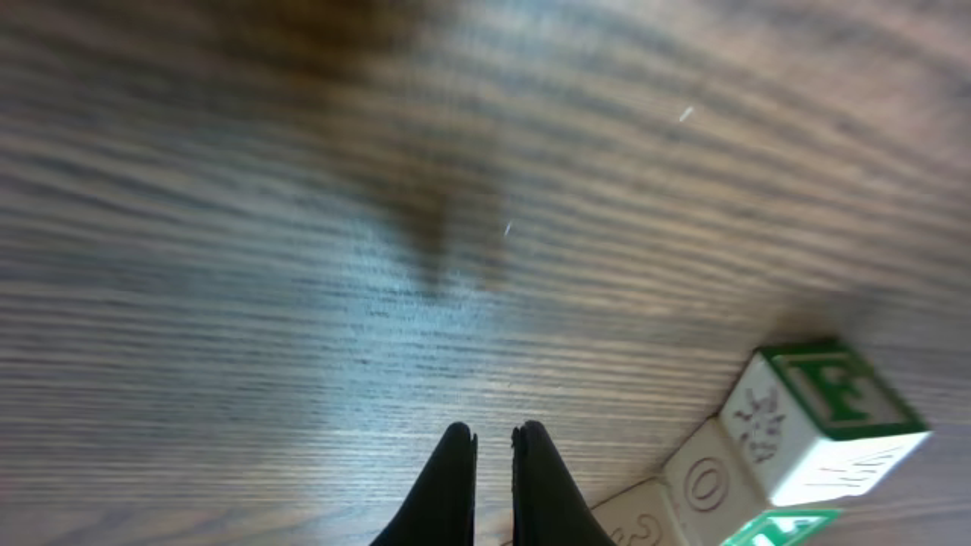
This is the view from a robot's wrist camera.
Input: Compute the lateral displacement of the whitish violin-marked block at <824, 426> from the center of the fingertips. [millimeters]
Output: Maybe 82 millimeters to the right.
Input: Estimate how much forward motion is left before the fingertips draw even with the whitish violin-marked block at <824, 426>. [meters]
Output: 0.02 meters forward.
